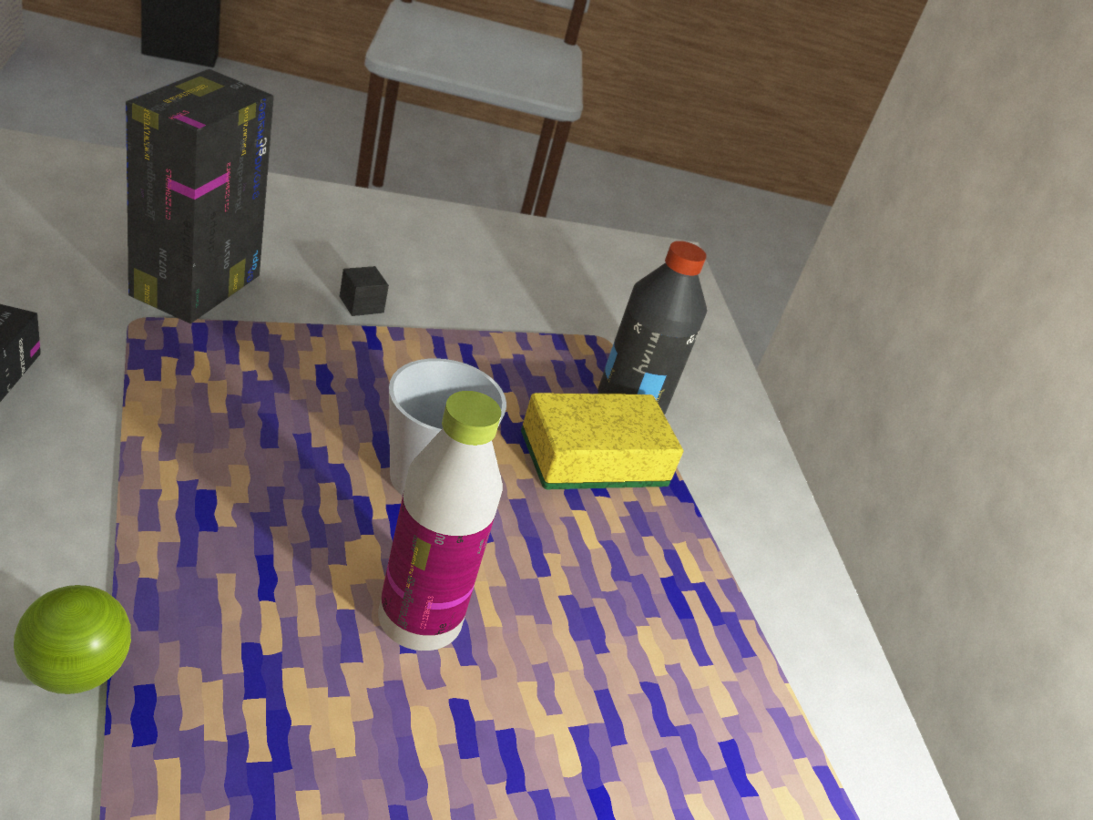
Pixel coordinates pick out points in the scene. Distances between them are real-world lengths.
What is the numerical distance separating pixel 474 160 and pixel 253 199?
2.020 m

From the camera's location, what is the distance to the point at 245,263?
0.854 metres

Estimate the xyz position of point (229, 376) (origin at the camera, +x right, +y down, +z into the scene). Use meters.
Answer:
(-0.244, -0.026, 0.774)

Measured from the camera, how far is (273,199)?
100.1 cm

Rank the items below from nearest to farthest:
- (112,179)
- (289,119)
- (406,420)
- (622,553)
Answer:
(406,420), (622,553), (112,179), (289,119)

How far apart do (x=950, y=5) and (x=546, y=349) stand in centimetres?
52.5

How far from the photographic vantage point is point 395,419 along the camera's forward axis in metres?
0.678

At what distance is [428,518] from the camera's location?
55.3 centimetres

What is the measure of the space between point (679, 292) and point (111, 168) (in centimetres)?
57.3

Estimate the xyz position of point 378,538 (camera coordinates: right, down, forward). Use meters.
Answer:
(-0.114, 0.088, 0.683)

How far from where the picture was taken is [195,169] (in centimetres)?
72.9

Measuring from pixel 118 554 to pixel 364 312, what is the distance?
1.087ft

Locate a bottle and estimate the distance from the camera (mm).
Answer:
(658,328), 799 mm

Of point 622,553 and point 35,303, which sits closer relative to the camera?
point 622,553

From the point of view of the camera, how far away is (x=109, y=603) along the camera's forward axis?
1.752 ft

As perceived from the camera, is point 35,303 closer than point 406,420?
No

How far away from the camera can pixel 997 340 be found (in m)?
0.858

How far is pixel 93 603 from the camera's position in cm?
52.6
